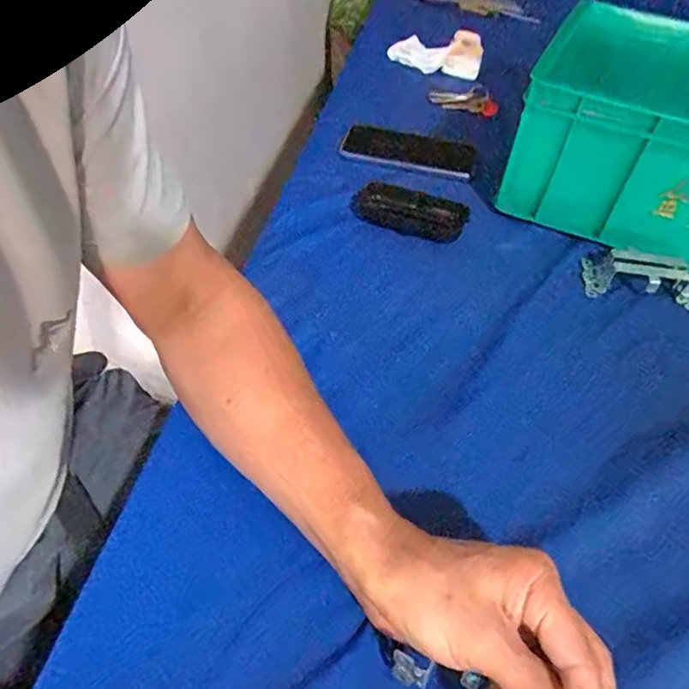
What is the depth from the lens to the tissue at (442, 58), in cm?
88.9
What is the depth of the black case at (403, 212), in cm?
62.2
